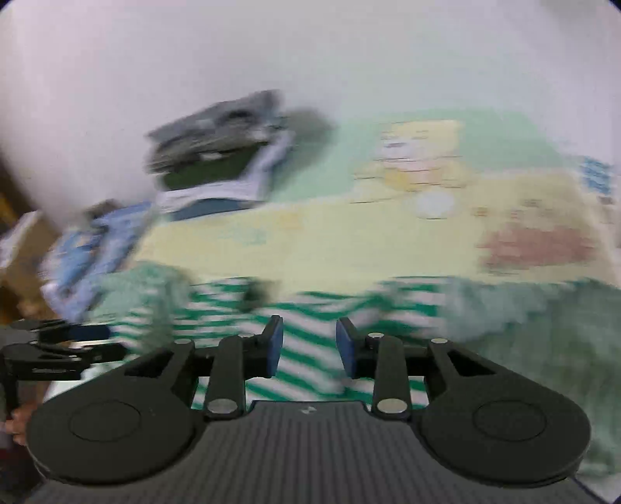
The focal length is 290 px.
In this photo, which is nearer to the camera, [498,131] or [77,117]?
[498,131]

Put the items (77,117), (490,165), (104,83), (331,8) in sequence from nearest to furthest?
(490,165) → (331,8) → (104,83) → (77,117)

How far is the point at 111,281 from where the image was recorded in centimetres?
44.5

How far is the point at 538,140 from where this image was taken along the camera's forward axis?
291mm

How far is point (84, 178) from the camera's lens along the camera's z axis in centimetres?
89.1

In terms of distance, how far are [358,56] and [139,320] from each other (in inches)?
20.97

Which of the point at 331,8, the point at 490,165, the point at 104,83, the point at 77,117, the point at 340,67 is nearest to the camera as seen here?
the point at 490,165

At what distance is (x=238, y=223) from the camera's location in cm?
42.2

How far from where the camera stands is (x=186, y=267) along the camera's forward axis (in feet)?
1.294

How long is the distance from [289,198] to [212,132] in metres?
0.153

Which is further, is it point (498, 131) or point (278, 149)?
point (278, 149)

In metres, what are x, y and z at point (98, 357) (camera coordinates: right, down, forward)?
(-0.190, 0.094, 0.201)

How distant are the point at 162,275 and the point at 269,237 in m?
0.147

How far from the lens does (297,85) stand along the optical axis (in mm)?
495

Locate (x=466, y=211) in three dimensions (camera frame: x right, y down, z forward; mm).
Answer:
(163, -44, 266)

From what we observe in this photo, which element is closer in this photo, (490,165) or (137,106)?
(490,165)

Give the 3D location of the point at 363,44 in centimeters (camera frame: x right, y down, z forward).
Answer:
(9.5, -36.1, 39.9)

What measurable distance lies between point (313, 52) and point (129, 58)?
46.3 centimetres

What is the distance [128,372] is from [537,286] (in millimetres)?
241

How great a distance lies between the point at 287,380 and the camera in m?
0.179

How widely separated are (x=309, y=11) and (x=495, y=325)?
52.6 centimetres

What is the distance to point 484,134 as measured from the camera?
0.344 m

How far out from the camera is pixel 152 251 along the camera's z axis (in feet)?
1.566
